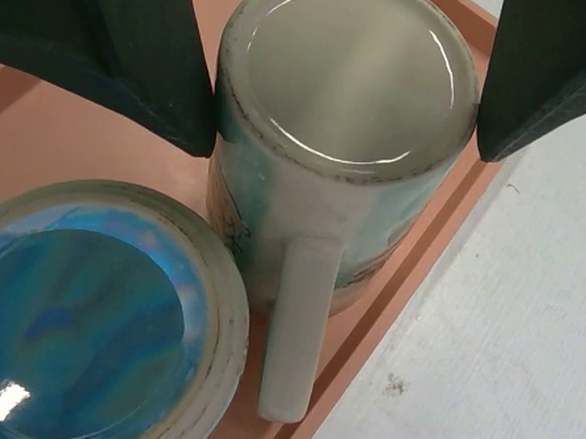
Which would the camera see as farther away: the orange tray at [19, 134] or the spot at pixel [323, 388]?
I'd go with the orange tray at [19, 134].
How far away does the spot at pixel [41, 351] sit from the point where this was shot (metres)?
Depth: 0.129 m.
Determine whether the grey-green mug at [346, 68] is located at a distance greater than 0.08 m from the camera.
Yes
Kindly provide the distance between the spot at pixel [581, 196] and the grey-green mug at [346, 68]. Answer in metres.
My estimate is 0.249 m.
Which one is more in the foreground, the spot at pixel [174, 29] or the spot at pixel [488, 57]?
The closer one is the spot at pixel [174, 29].
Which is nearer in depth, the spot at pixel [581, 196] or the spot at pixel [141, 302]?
the spot at pixel [141, 302]
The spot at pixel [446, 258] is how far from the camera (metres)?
0.291 m.
